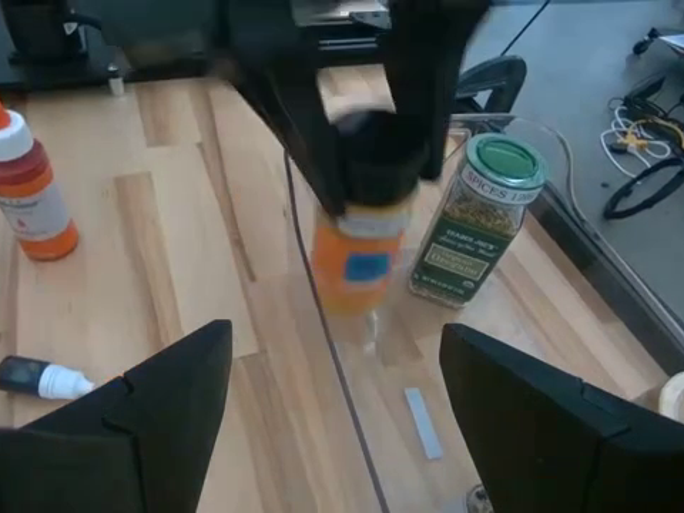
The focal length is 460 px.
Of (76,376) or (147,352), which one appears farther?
(147,352)

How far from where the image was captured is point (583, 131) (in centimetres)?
214.0

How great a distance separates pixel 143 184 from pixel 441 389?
10.25 inches

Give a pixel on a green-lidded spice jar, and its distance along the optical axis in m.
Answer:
(478, 214), 0.256 m

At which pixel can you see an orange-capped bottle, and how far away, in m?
(22, 180), 0.239 m

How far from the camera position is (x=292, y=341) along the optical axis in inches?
11.19

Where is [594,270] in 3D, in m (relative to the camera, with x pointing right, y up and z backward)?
(0.185, -0.010, -0.355)

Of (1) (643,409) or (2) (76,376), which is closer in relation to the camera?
(1) (643,409)

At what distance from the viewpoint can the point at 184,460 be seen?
0.242 ft

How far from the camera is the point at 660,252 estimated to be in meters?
1.687

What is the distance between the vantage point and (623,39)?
2.865 m

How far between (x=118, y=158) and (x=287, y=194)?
140 millimetres

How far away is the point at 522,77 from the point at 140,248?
16.11 inches

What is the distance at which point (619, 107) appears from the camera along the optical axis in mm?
2307

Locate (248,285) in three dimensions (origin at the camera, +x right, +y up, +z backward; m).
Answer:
(-0.063, -0.019, -0.304)

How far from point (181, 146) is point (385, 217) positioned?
25.1 cm

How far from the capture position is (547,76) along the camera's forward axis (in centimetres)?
243.4

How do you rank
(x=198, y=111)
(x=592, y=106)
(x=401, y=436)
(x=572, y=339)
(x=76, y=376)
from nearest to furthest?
(x=76, y=376), (x=401, y=436), (x=572, y=339), (x=198, y=111), (x=592, y=106)

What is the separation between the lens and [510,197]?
0.243m

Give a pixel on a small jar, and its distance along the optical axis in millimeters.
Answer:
[356, 257], 213 millimeters
